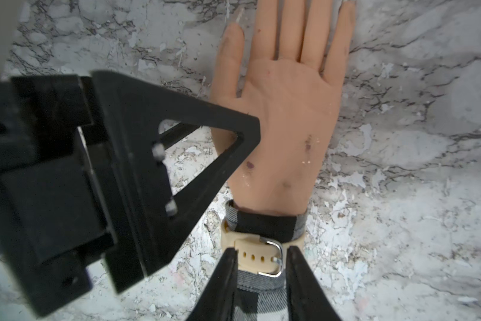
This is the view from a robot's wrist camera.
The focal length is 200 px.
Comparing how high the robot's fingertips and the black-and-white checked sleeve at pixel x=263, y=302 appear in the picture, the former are higher.
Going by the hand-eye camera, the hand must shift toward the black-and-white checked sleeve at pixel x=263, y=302 down.
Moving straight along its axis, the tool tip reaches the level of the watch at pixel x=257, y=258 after 14 millimetres.
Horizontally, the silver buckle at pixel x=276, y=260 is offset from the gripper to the right.
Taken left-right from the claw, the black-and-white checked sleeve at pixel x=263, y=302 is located 4 millimetres right.
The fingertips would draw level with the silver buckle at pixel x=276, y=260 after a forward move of 13 millimetres.
